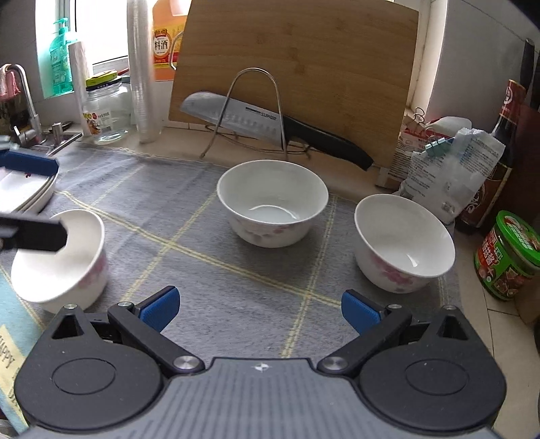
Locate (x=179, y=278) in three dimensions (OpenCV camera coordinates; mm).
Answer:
(-77, 44, 224)

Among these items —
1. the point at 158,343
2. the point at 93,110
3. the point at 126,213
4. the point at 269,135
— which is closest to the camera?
the point at 158,343

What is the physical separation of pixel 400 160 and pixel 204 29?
1.204 ft

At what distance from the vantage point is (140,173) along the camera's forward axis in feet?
1.15

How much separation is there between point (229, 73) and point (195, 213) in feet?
0.71

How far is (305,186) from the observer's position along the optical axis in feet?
0.90

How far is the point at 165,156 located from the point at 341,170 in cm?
29.3

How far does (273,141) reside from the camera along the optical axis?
33.5cm

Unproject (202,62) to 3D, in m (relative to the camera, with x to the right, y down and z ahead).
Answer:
(-0.092, -0.262, 0.320)

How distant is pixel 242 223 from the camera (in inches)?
8.64

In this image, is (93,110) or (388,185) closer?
(388,185)

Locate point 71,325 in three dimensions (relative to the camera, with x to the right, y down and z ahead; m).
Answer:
(-0.070, 0.034, 0.068)

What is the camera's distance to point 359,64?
26.1 cm

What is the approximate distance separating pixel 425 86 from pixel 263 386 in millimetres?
485

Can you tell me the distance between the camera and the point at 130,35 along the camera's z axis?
11.43 inches

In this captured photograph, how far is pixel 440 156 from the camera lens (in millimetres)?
262

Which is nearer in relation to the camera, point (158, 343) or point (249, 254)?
point (158, 343)

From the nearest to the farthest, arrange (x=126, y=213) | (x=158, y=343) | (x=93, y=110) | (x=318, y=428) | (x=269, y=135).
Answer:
(x=318, y=428)
(x=158, y=343)
(x=126, y=213)
(x=269, y=135)
(x=93, y=110)

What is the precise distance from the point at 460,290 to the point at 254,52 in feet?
1.36

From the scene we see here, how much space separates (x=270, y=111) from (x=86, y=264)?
0.29 meters

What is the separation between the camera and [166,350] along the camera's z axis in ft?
0.20

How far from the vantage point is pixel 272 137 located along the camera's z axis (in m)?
0.33

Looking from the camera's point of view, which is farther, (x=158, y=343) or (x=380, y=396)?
(x=158, y=343)
